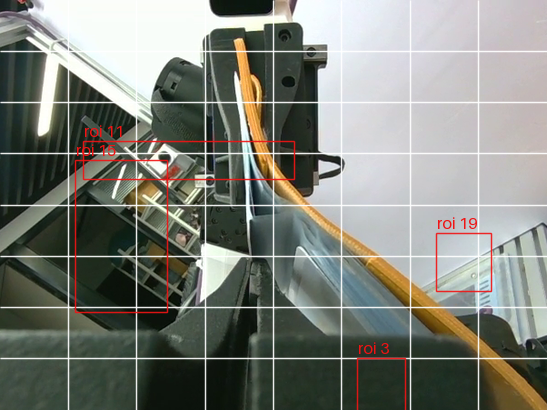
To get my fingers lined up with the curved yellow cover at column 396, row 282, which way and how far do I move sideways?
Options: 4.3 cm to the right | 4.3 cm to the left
4.3 cm to the right
